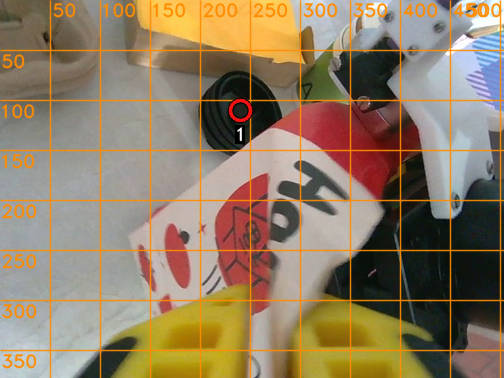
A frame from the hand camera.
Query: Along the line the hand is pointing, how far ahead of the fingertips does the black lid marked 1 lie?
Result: 28.7 centimetres
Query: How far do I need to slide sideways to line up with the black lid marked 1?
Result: left by 2.5 centimetres
